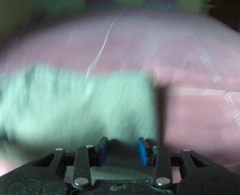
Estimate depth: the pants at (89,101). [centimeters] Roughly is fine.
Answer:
The estimated depth of the pants at (89,101) from the camera is 21 cm.
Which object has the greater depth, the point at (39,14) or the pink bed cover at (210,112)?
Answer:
Comparing the pink bed cover at (210,112) and the point at (39,14), the more distant object is the point at (39,14).
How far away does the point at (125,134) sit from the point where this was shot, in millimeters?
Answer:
Measured from the camera, the point at (125,134) is 152 mm away.
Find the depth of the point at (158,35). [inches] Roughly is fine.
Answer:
The point at (158,35) sits 17 in from the camera.
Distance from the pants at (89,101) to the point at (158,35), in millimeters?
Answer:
As the crow flies, the point at (158,35) to the pants at (89,101) is 362 mm.
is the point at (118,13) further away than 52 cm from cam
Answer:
yes
